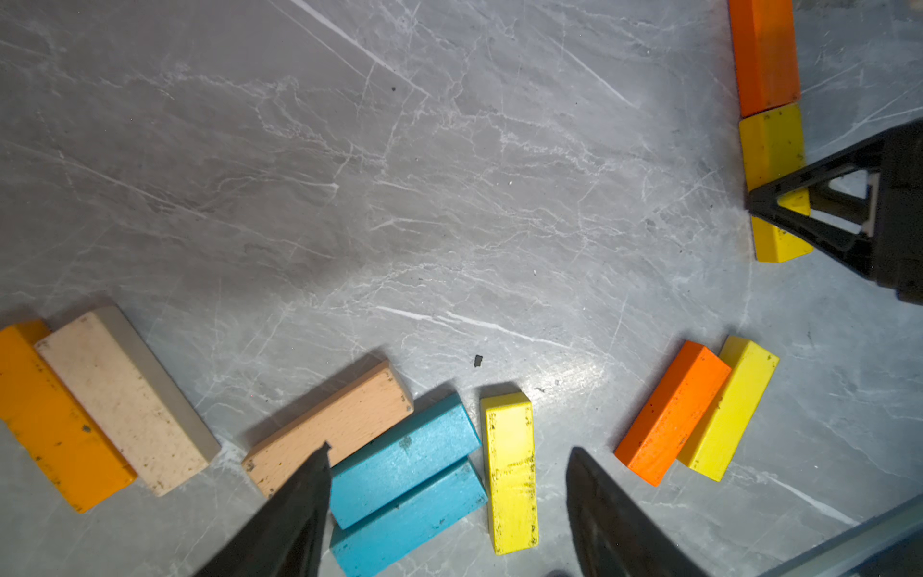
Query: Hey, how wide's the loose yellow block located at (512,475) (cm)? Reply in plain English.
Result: In reality, the loose yellow block located at (512,475) is 3.1 cm wide.
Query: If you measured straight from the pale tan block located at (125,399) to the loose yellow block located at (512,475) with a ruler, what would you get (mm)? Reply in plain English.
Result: From the pale tan block located at (125,399) to the loose yellow block located at (512,475) it is 206 mm.
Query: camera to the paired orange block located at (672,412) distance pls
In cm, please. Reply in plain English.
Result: The paired orange block located at (672,412) is at a depth of 21.1 cm.
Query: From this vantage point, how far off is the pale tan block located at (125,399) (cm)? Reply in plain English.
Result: The pale tan block located at (125,399) lies at roughly 15.6 cm from the camera.
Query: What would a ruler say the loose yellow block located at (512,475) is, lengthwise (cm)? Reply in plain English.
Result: A ruler laid along the loose yellow block located at (512,475) would read about 9.4 cm.
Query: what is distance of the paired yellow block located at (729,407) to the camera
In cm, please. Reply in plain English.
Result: The depth of the paired yellow block located at (729,407) is 21.7 cm.
